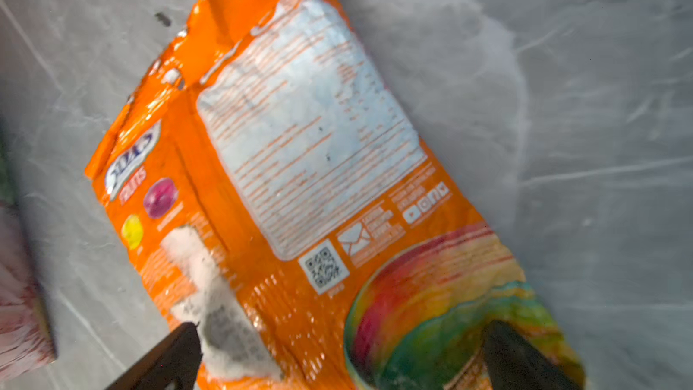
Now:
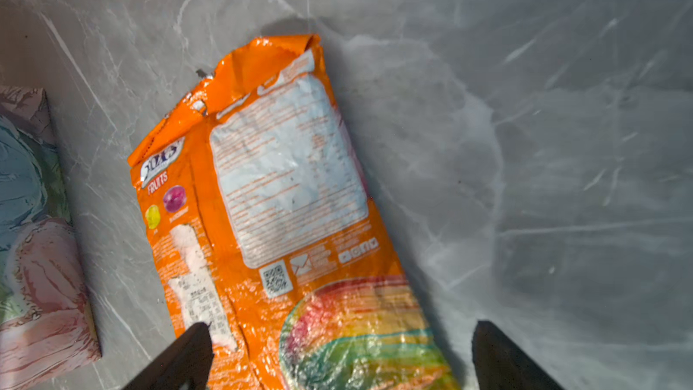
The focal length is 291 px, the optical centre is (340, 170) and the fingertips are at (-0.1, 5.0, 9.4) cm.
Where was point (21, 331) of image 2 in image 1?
out of view
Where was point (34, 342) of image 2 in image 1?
out of view
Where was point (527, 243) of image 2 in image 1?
[557, 191]
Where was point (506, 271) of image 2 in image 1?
[532, 226]
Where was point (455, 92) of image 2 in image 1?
[469, 15]
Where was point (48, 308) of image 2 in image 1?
out of view
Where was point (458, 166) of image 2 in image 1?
[473, 104]
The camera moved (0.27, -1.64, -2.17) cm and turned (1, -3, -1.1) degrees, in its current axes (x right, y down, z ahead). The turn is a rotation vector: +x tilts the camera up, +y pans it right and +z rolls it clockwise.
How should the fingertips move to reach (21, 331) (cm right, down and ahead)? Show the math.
Match in image 1: out of view, so can't triangulate
Estimated depth ≈ 17.4 cm
Right of the camera ≈ -19.1 cm
Down from the camera ≈ 9.0 cm
From the fingertips = (right, down, depth) − fingertips = (-19.1, 9.0, 17.4) − (-0.1, 5.0, 9.4) = (-19.0, 4.0, 8.0) cm
Is that point where the fingertips would close? no
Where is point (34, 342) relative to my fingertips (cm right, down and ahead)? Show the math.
Match in image 1: out of view, so can't triangulate
Estimated depth ≈ 18.0 cm
Right of the camera ≈ -18.9 cm
Down from the camera ≈ 10.0 cm
From the fingertips = (right, down, depth) − fingertips = (-18.9, 10.0, 18.0) − (-0.1, 5.0, 9.4) = (-18.8, 5.0, 8.6) cm
Is that point where the fingertips would close? no
